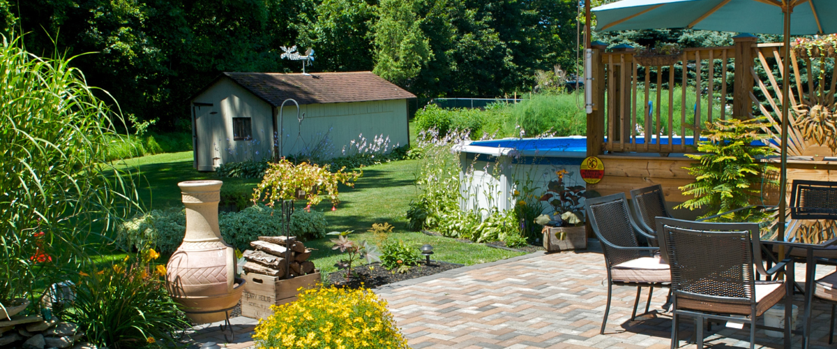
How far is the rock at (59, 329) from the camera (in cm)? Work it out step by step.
Opposite edges: (44, 332), (77, 329)
True span ≈ 17.8 cm
Apparent span = sqrt((77 - 44)^2 + (332 - 329)^2) = 33 px
Focal length ≈ 650 px
Distance = focal length * true span / apparent span = 650 * 17.8 / 33 = 350.6 cm
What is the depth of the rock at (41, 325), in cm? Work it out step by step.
Opposite edges: (25, 329), (58, 319)
True span ≈ 17.6 cm
Apparent span = sqrt((58 - 25)^2 + (329 - 319)^2) = 34 px
Distance = focal length * true span / apparent span = 650 * 17.6 / 34 = 336.5 cm
